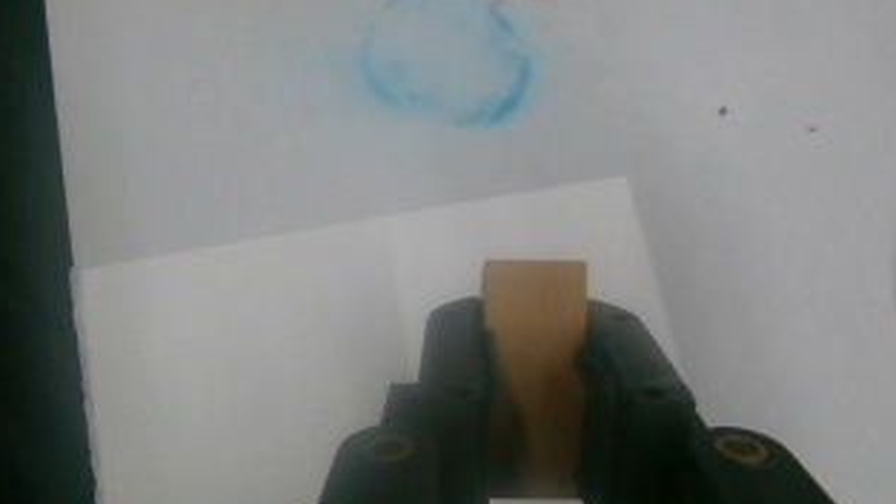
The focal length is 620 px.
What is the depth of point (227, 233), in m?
0.161
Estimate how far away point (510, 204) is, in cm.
17.2
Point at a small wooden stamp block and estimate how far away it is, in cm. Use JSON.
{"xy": [531, 367], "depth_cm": 9.6}
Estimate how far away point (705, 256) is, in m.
0.176
